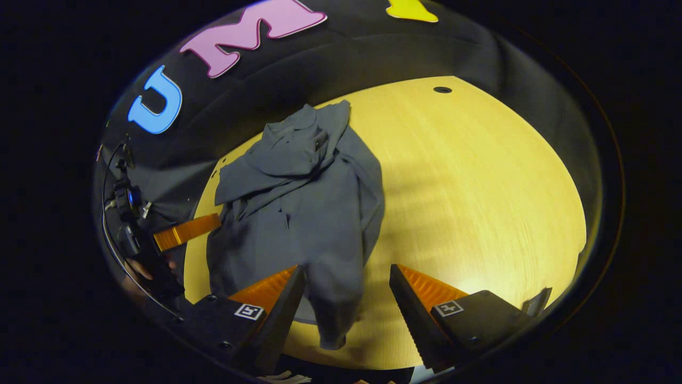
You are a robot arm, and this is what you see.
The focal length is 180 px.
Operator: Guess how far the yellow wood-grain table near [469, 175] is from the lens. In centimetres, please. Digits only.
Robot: 19.7
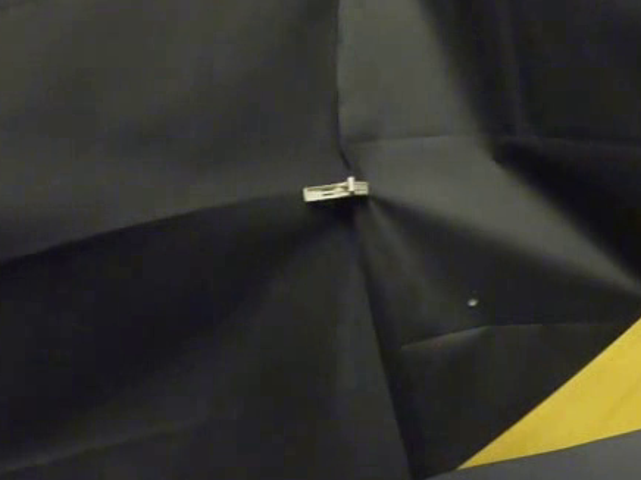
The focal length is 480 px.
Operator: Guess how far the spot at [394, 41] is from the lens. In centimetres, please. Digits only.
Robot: 69.2
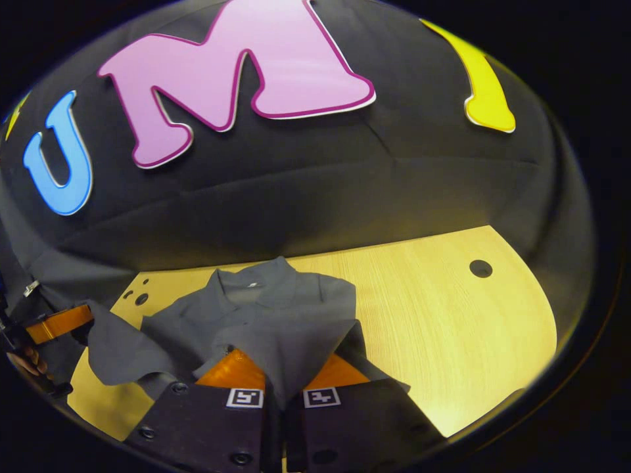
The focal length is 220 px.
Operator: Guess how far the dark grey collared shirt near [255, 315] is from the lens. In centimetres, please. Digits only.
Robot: 35.4
